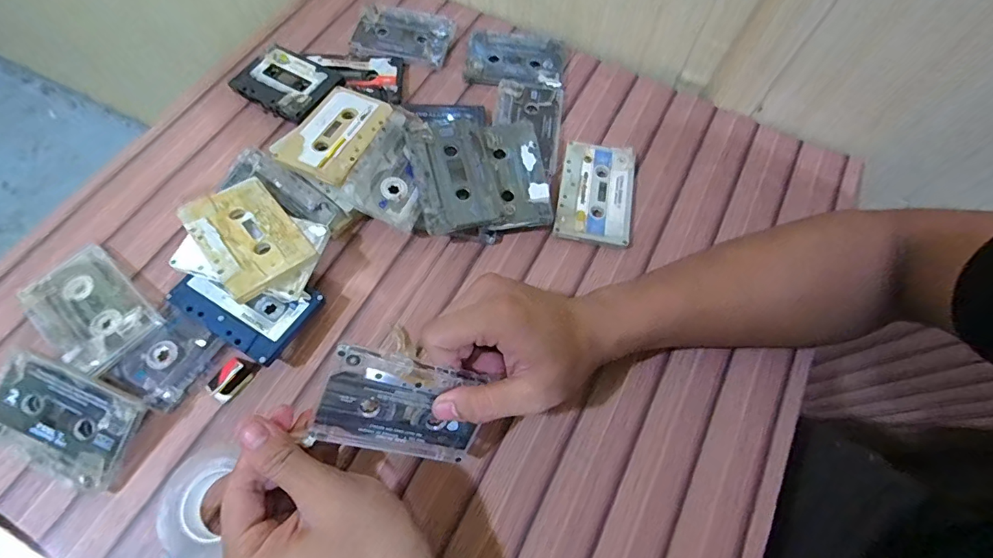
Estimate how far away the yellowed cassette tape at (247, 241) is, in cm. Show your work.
Edge pixels: (202, 196), (277, 289)
True span ≈ 8.8 cm
Span in the image = sqrt((277 - 202)^2 + (289 - 196)^2) = 119 px
Focal length ≈ 460 px
Depth = focal length * true span / span in the image = 460 * 8.8 / 119 = 34.0 cm
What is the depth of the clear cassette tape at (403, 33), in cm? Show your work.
Edge pixels: (355, 28), (452, 45)
True span ≈ 10.2 cm
Span in the image = sqrt((452 - 355)^2 + (45 - 28)^2) = 98 px
Depth = focal length * true span / span in the image = 460 * 10.2 / 98 = 47.9 cm
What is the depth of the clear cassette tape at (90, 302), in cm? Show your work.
Edge pixels: (55, 266), (125, 352)
True span ≈ 8.2 cm
Span in the image = sqrt((125 - 55)^2 + (352 - 266)^2) = 111 px
Depth = focal length * true span / span in the image = 460 * 8.2 / 111 = 34.0 cm
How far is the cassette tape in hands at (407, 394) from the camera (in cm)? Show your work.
Edge pixels: (321, 397), (480, 427)
True span ≈ 9.7 cm
Span in the image = sqrt((480 - 321)^2 + (427 - 397)^2) = 162 px
Depth = focal length * true span / span in the image = 460 * 9.7 / 162 = 27.5 cm
